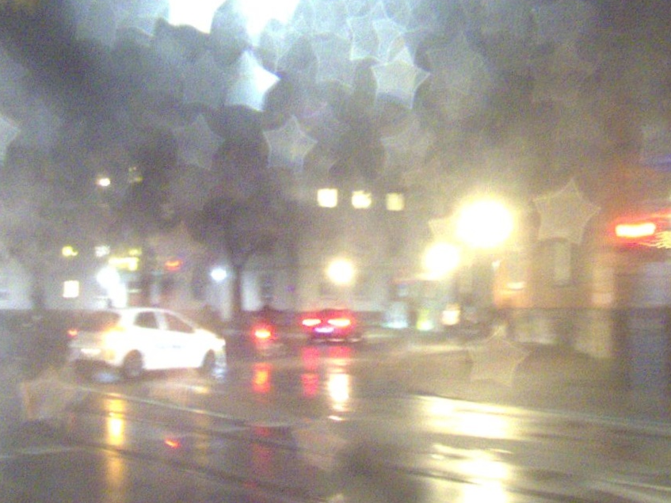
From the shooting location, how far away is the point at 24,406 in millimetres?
10705

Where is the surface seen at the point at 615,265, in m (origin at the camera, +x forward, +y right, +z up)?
(20.75, 6.82, -0.38)

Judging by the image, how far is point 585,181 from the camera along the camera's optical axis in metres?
26.5

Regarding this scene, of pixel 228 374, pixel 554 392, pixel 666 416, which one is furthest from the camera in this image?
pixel 228 374

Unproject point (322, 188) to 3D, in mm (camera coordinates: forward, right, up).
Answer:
(55011, -984, 4209)

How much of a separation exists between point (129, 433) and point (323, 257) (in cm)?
3954

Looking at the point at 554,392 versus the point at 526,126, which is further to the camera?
the point at 526,126

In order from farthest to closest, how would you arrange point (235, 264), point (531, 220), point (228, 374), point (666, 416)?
1. point (235, 264)
2. point (531, 220)
3. point (228, 374)
4. point (666, 416)

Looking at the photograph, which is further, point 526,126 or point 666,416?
point 526,126

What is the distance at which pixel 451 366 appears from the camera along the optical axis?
67.0 ft

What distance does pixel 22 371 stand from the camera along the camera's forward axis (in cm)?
1709

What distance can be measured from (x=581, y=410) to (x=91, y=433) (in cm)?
888

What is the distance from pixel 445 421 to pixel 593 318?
561 inches

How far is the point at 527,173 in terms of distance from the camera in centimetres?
3318

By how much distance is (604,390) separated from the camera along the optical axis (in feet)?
48.0

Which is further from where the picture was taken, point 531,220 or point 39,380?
point 531,220

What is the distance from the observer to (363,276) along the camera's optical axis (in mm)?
56069

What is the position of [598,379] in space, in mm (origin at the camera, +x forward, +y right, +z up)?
(15827, 4938, -2407)

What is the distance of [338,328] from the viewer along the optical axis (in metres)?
31.2

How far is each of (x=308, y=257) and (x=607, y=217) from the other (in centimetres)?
3328

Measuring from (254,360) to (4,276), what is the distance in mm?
48947

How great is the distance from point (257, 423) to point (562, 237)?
22733 mm

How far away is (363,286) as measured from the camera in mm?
56146
